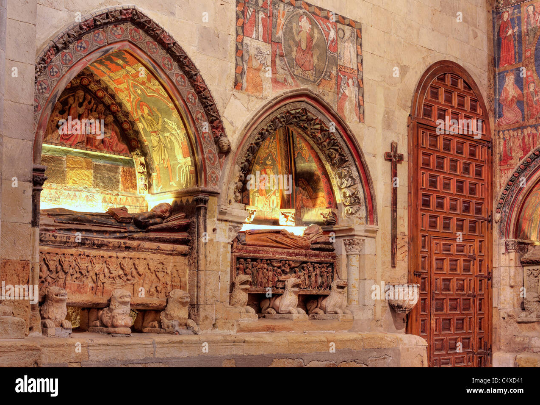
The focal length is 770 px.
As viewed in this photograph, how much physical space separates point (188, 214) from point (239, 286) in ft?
3.73

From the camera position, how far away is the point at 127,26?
884cm

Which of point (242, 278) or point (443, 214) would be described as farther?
point (443, 214)

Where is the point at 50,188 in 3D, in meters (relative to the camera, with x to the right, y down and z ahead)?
(-2.70, -0.17, 9.47)

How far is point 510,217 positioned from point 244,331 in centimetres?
592

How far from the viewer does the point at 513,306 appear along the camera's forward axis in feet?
43.4

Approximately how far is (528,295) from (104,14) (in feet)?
28.4

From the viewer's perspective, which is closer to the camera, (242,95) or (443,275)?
(242,95)

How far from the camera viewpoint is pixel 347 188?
11.5 meters

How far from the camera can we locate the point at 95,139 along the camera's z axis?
33.2ft

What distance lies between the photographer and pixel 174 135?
973 cm

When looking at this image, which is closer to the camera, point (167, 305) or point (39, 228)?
point (39, 228)

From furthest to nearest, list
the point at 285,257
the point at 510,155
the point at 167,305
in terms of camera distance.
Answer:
the point at 510,155, the point at 285,257, the point at 167,305

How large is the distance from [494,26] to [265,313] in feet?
23.4

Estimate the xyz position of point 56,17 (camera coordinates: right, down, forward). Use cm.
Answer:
(-228, -197, 823)

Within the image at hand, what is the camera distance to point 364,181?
11470 mm

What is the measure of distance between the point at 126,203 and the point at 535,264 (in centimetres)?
725

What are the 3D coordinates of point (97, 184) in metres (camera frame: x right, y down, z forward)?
(-2.24, -0.23, 10.01)

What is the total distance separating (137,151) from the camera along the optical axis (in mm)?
10319

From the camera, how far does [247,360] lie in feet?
29.8

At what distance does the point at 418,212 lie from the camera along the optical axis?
1210 cm

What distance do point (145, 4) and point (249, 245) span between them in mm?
3465
